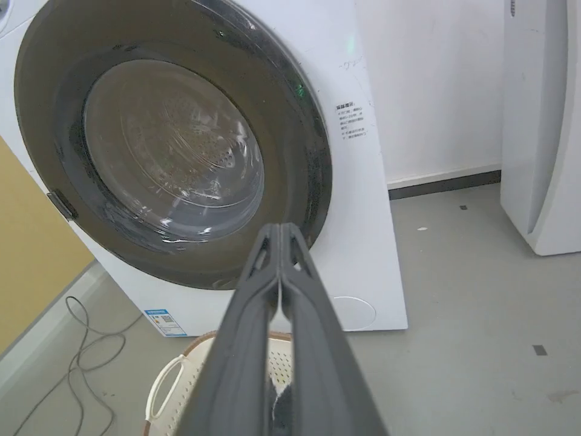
<question>Is the point at (423, 169) nearer the camera than the door at (46, 103) is? (yes/no)</question>
<answer>no</answer>
<question>depth of the point at (193, 118)</question>
<answer>about 0.451 metres</answer>
<question>So is the point at (135, 191) further from the camera than 1 metre, would you say? (yes/no)</question>
<answer>no</answer>
<question>Who is nearer to the camera, the point at (103, 372) or the point at (303, 160)?</question>
<answer>the point at (303, 160)</answer>
<question>What's the depth of the point at (177, 80) in this frame?</question>
<answer>about 0.407 metres</answer>
<question>Give me the depth of the point at (572, 197).</question>
<answer>about 0.567 metres</answer>
<question>How far from the door at (46, 103) is the point at (103, 372)?</question>
<answer>about 0.724 metres</answer>
